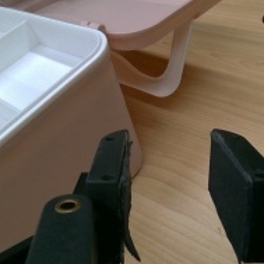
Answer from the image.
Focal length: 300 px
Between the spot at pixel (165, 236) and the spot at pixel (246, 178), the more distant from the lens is the spot at pixel (165, 236).
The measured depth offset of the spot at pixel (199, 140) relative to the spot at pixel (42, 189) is 0.093 m.
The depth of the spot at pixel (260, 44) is 0.365 m.
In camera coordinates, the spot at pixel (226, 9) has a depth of 0.436 m.
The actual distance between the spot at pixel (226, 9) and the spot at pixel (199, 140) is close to 0.247 m.
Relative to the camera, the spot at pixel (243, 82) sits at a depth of 0.328 m.
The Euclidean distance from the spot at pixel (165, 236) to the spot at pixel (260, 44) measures 0.263 m.
